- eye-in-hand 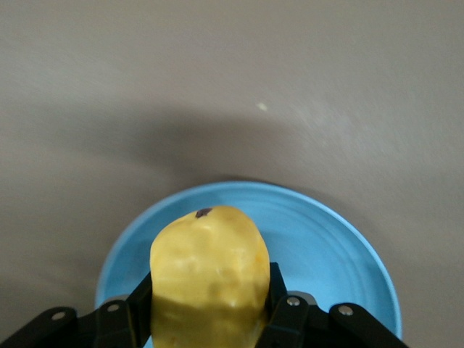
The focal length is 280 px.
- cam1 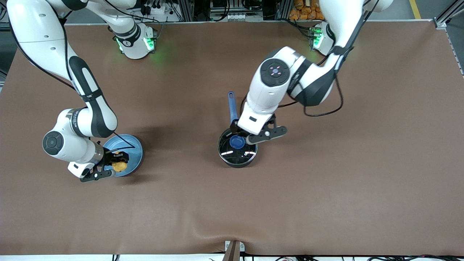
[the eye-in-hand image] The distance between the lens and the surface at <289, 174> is 18.5cm.
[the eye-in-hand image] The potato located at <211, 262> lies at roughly 11.3cm from the camera.
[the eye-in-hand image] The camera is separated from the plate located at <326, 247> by 18.0cm.
